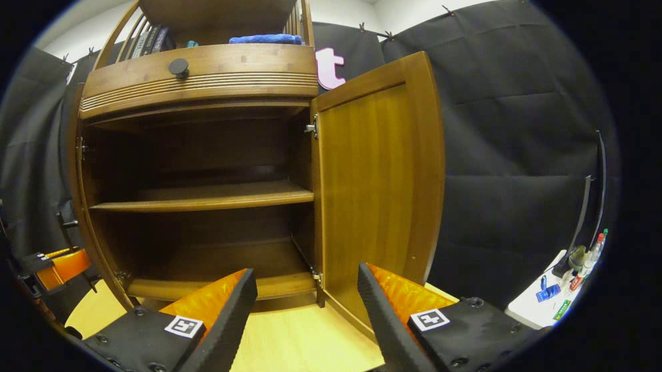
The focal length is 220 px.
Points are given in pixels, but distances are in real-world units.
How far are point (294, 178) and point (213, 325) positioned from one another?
2.137 ft

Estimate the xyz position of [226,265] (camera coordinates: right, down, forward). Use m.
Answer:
(-0.354, 0.324, 0.631)

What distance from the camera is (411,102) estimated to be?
217 mm

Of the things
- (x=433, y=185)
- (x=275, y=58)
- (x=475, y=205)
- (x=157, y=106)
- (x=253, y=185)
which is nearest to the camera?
(x=433, y=185)

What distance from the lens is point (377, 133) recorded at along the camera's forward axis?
285 mm

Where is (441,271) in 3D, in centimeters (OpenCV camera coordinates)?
(64.2, 54.8, 100.8)

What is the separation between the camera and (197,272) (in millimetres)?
552

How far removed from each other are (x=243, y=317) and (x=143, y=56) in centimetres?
58.5

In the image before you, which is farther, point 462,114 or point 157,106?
point 462,114

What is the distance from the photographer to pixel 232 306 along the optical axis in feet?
0.282

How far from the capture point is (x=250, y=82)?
372mm

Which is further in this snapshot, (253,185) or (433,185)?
(253,185)

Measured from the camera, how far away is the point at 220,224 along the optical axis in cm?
78.4

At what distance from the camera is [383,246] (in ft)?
0.988

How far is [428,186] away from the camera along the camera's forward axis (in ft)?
0.717

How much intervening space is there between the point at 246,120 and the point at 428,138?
73.1 centimetres

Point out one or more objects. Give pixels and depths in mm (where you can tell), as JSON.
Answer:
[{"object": "blue cloth", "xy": [265, 38], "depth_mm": 393}, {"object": "light wooden platform", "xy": [285, 347]}, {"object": "dark knob", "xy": [179, 67], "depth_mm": 266}, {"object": "wooden shoe cabinet", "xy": [199, 84], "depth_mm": 326}, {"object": "inner shelf", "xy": [205, 195]}]

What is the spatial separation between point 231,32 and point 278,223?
3.388 feet
